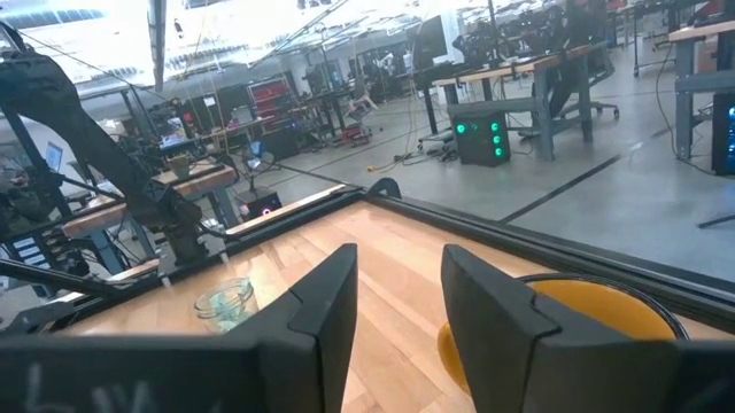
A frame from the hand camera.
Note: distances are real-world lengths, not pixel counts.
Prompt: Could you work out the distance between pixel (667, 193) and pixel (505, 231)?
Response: 2.332 m

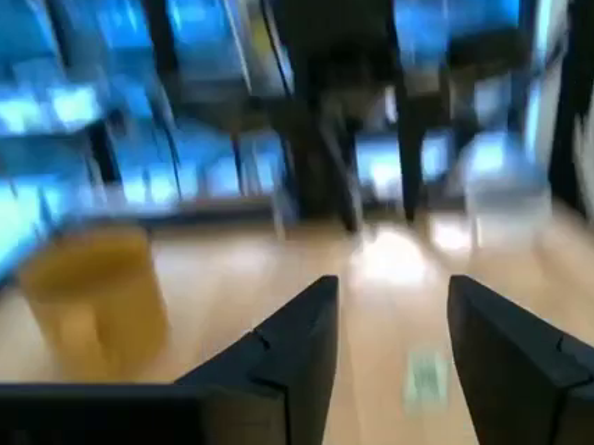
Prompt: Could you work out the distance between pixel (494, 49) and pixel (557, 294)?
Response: 0.325 m

